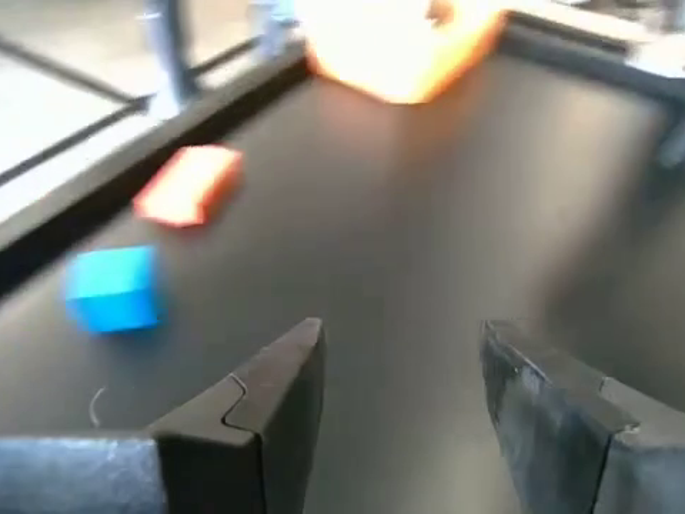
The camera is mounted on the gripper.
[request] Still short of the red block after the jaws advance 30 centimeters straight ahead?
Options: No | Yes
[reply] No
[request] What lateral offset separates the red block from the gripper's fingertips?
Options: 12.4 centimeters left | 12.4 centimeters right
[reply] 12.4 centimeters left
